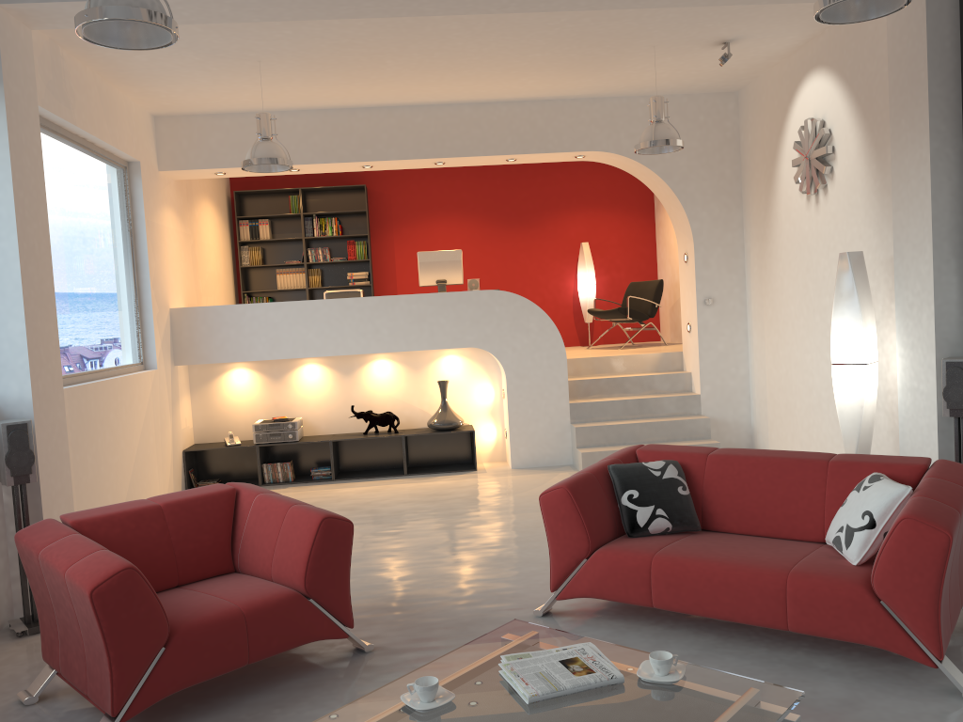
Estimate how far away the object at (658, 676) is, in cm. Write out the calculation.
Opposite edges: (638, 666), (685, 666)
Real size ≈ 15.6 cm
Size in the image = 685 - 638 = 47 px
Focal length ≈ 830 px
Distance from the camera = focal length × real size / size in the image = 830 × 15.6 / 47 = 275.5 cm
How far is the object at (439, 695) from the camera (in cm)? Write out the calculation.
Opposite edges: (400, 695), (454, 695)
Real size ≈ 17.4 cm
Size in the image = 454 - 400 = 54 px
Distance from the camera = focal length × real size / size in the image = 830 × 17.4 / 54 = 267.4 cm
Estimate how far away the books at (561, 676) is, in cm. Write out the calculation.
Opposite edges: (505, 681), (613, 664)
Real size ≈ 36.8 cm
Size in the image = √((613 - 505)² + (681 - 664)²) = 109 px
Distance from the camera = focal length × real size / size in the image = 830 × 36.8 / 109 = 280.2 cm
